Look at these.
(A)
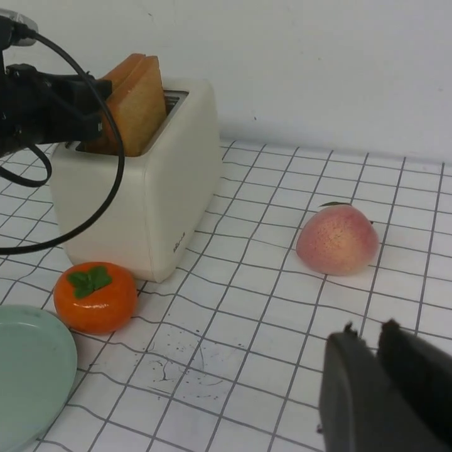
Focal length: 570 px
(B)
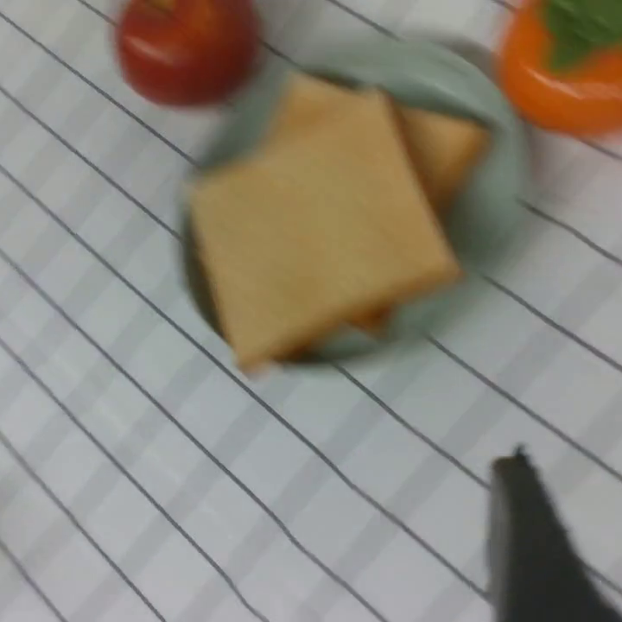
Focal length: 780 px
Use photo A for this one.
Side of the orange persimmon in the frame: left.
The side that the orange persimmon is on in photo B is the right.
